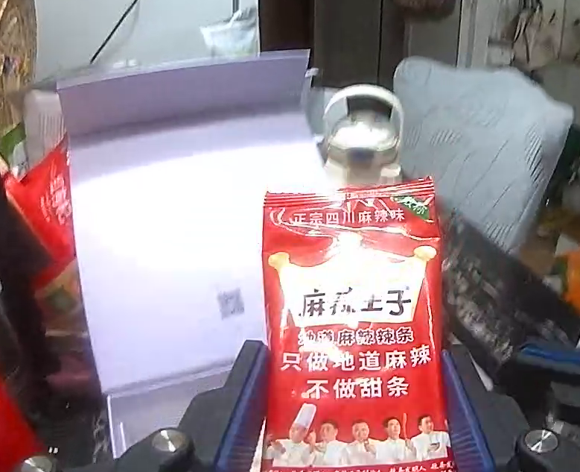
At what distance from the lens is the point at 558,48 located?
6.154 feet

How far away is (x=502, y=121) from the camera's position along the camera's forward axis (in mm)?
637

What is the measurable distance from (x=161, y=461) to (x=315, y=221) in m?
0.093

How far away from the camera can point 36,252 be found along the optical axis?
12.25 inches

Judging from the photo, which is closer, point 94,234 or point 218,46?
point 94,234

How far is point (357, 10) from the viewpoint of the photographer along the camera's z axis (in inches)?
122.54

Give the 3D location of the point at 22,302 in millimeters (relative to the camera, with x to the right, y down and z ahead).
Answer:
(-211, 51, 311)

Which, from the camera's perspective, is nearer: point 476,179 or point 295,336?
point 295,336

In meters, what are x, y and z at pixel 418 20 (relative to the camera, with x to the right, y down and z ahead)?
(0.668, -1.169, 2.206)

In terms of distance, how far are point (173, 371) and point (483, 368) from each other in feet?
0.893

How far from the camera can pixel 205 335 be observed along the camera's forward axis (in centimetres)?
33.0

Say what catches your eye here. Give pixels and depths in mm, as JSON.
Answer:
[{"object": "red snack packet", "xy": [363, 402], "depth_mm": 109}]

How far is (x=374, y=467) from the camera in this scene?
9.9cm

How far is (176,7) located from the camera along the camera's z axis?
2.783ft

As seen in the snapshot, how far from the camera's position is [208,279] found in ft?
1.138

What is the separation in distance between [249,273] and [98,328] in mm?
125

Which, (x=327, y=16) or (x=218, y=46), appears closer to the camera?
(x=218, y=46)

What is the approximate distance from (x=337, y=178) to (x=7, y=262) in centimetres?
35.8
